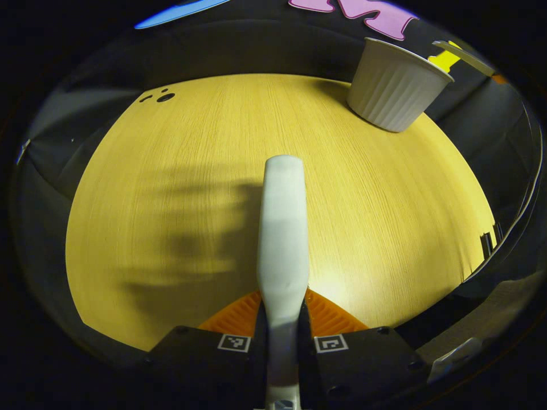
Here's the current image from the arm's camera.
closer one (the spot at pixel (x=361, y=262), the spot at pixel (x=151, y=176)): The spot at pixel (x=361, y=262)
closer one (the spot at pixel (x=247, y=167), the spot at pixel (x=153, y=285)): The spot at pixel (x=153, y=285)
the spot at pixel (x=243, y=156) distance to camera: 27.5 cm
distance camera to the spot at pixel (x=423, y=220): 24.8 cm
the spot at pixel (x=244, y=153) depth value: 27.8 cm
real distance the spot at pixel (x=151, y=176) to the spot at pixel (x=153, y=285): 19.0 cm
